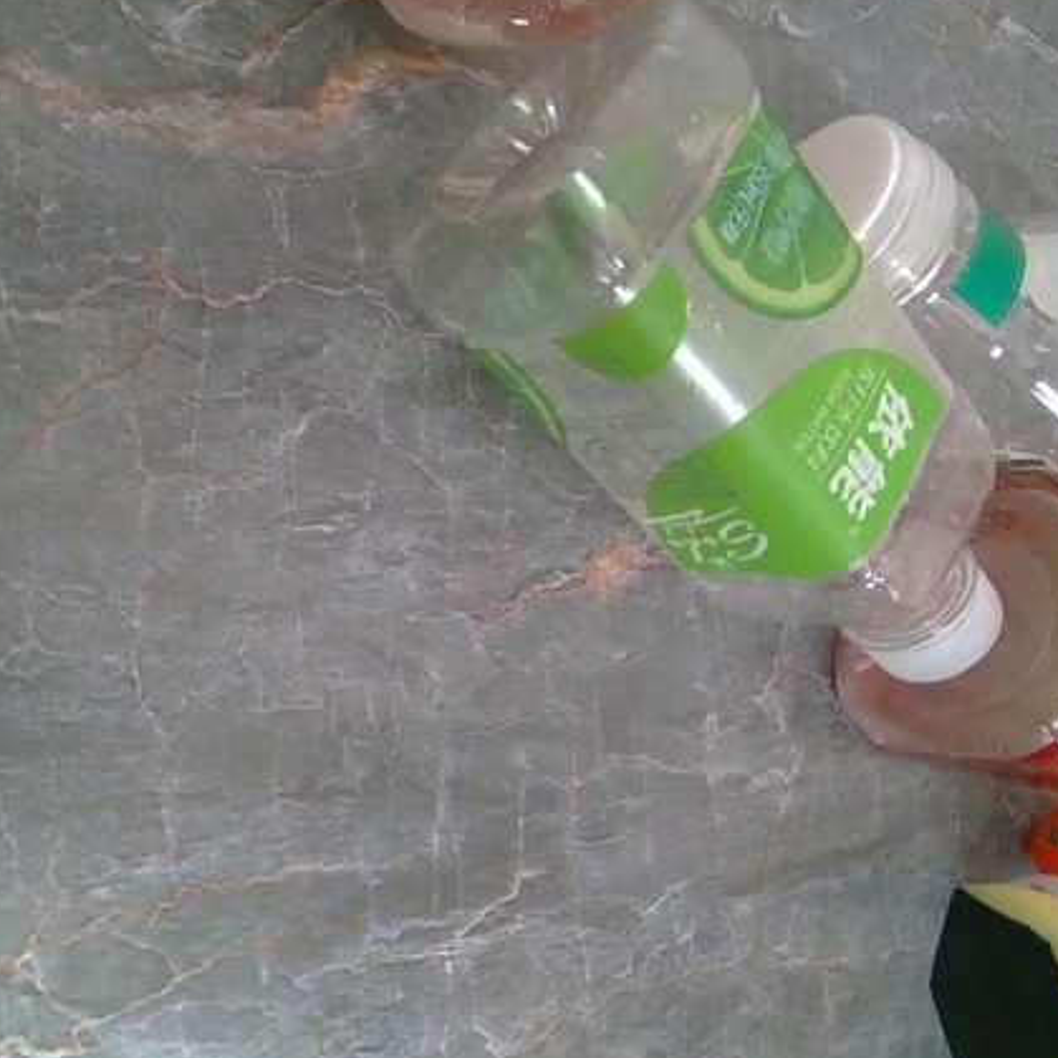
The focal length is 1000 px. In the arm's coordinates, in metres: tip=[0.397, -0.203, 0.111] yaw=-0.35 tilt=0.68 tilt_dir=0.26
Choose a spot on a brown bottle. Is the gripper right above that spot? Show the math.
Brown bottle: at (453, 3)
Going straight down, the gripper lands at: (148, 735)
Gap right in the picture ≈ 0.051 m
Gap up in the picture ≈ 0.126 m
Picture right, in the arm's axes = (cos(yaw), sin(yaw)) = (cos(-0.35), sin(-0.35)) = (0.939, -0.343)
Picture up, in the arm's axes = (-sin(yaw), cos(yaw)) = (0.343, 0.939)
Move = gap right × picture right + gap up × picture up = 0.051 × (0.939, -0.343) + 0.126 × (0.343, 0.939) = (0.091, 0.101) m
Goal = tip + move = (0.397, -0.203) + (0.091, 0.101) = (0.488, -0.102) m
Distance to move = √(0.091² + 0.101²) = 0.136 m
Lined up (within 0.02 m)? 0.136 ≥ 0.02, so no
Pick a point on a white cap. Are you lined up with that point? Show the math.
White cap: at (890, 185)
Going straight down, the gripper lands at: (148, 735)
Gap right in the picture ≈ 0.139 m
Gap up in the picture ≈ 0.102 m
Picture right, in the arm's axes = (cos(yaw), sin(yaw)) = (cos(-0.35), sin(-0.35)) = (0.939, -0.343)
Picture up, in the arm's axes = (-sin(yaw), cos(yaw)) = (0.343, 0.939)
Move = gap right × picture right + gap up × picture up = 0.139 × (0.939, -0.343) + 0.102 × (0.343, 0.939) = (0.166, 0.048) m
Goal = tip + move = (0.397, -0.203) + (0.166, 0.048) = (0.563, -0.155) m
Distance to move = √(0.166² + 0.048²) = 0.173 m
Lined up (within 0.02 m)? 0.173 ≥ 0.02, so no
